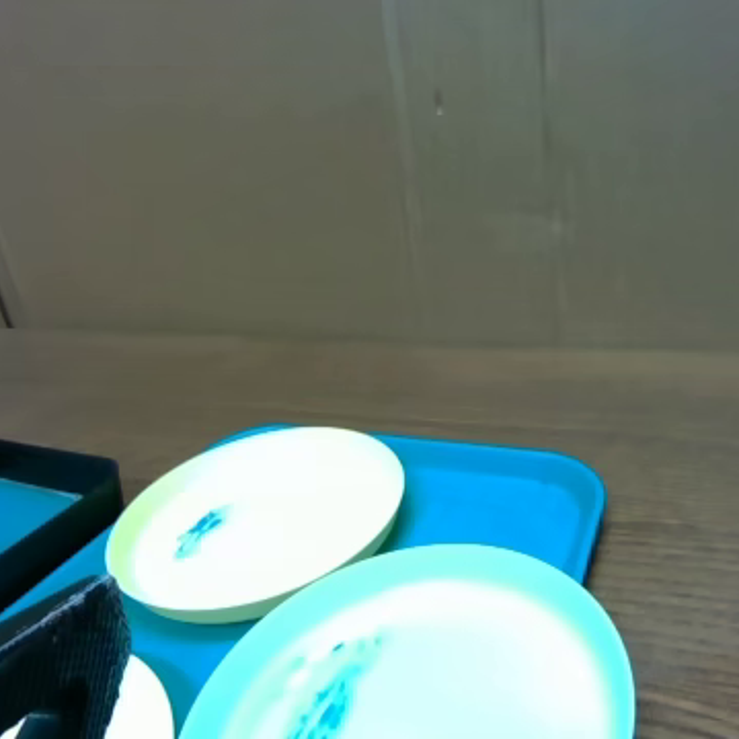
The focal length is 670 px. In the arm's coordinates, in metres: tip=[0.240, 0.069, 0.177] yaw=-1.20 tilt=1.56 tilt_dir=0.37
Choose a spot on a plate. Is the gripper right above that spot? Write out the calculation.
Plate: pixel (444, 643)
Where the gripper would land: below the image
Error right in the image ≈ -0.021 m
Error up in the image ≈ 0.161 m
Image right, in the arm's axes = (cos(yaw), sin(yaw)) = (cos(-1.20), sin(-1.20)) = (0.362, -0.932)
Image up, in the arm's axes = (-sin(yaw), cos(yaw)) = (0.932, 0.362)
Move = error right · image right + error up · image up = -0.021 · (0.362, -0.932) + 0.161 · (0.932, 0.362) = (0.142, 0.078) m
New position = tip + move = (0.240, 0.069) + (0.142, 0.078) = (0.382, 0.147) m
Distance to move = √(0.142² + 0.078²) = 0.162 m
Lined up (within 0.02 m)? 0.162 ≥ 0.02, so no
